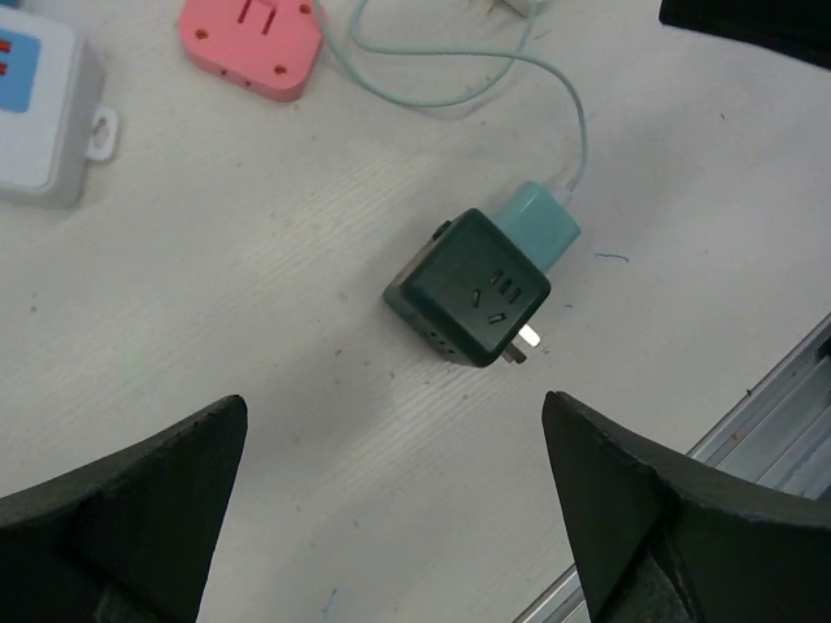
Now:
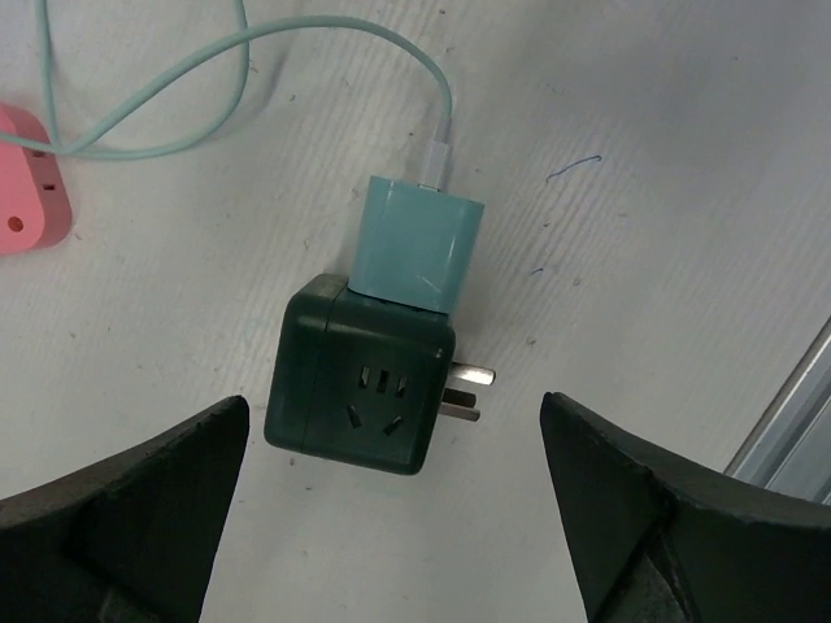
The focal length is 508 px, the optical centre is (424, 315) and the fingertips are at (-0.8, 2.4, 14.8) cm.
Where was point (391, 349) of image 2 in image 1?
[518, 272]
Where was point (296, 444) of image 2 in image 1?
[425, 299]
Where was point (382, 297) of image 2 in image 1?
[515, 244]
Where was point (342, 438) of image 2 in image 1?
[460, 309]
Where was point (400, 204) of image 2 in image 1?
[541, 203]
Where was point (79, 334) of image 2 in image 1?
[245, 166]
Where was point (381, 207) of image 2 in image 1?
[528, 198]
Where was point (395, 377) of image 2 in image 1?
[513, 288]
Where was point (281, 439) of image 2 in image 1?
[415, 290]
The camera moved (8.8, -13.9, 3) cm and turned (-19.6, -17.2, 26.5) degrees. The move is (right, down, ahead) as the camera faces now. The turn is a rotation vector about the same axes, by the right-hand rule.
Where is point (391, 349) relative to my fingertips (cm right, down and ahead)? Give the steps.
Same point in image 1: (518, 272)
Lens distortion: small
Corrected for the turn = (518, 272) rotated by (19.6, 17.2, -26.5) degrees = (624, -15)
Parallax in y = -15 - 349 = -364 px
Pixels from centre = -15 - 315 = -330 px
Depth = (focal length × move down - pixels from centre × move ahead) / parallax = (508 × (-13.9) - (-330) × 3) / (-364) = (-7061.2 - (-990)) / (-364) = -6071.2 / (-364) = 16.7 cm
Right of the camera = (x - centre x) × depth / focal length = (391 - 424) × 16.7 / 508 = -1.1 cm
Down from the camera = (y - centre y) × depth / focal length = (349 - 315) × 16.7 / 508 = 1.1 cm
Offset = (right, down, depth) - fingertips = (-1.1, 1.1, 16.7) - (-0.8, 2.4, 14.8) = (-0.3, -1.3, 1.9) cm
Between the fingers? no
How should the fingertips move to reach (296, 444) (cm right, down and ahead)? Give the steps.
Same point in image 1: (425, 299)
Lens distortion: small
Corrected for the turn = (425, 299) rotated by (19.6, 17.2, -26.5) degrees = (532, 80)
Parallax in y = 80 - 444 = -364 px
Pixels from centre = 80 - 315 = -235 px
Depth = (focal length × move down - pixels from centre × move ahead) / parallax = (508 × (-13.9) - (-235) × 3) / (-364) = (-7061.2 - (-705)) / (-364) = -6356.2 / (-364) = 17.5 cm
Right of the camera = (x - centre x) × depth / focal length = (296 - 424) × 17.5 / 508 = -4.4 cm
Down from the camera = (y - centre y) × depth / focal length = (444 - 315) × 17.5 / 508 = 4.4 cm
Offset = (right, down, depth) - fingertips = (-4.4, 4.4, 17.5) - (-0.8, 2.4, 14.8) = (-3.6, 2.0, 2.7) cm
Between the fingers? no
